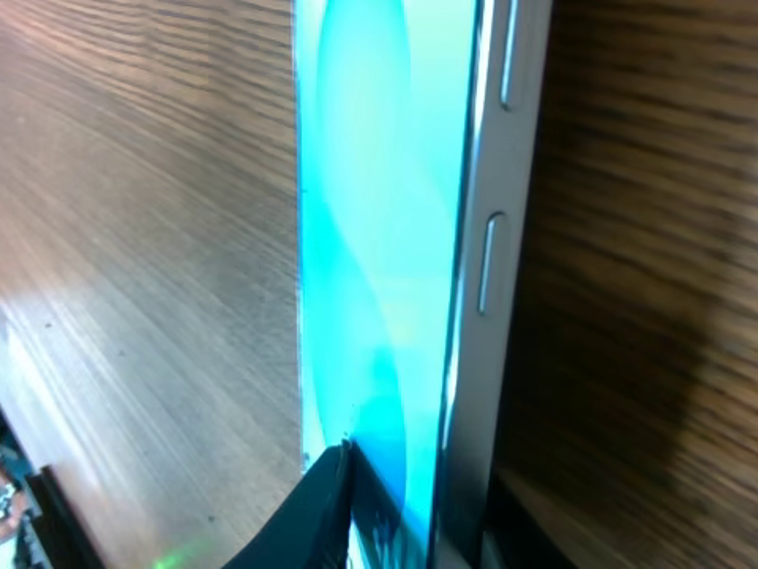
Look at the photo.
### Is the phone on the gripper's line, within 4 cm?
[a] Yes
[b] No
[b]

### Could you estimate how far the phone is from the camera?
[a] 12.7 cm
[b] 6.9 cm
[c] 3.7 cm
[b]

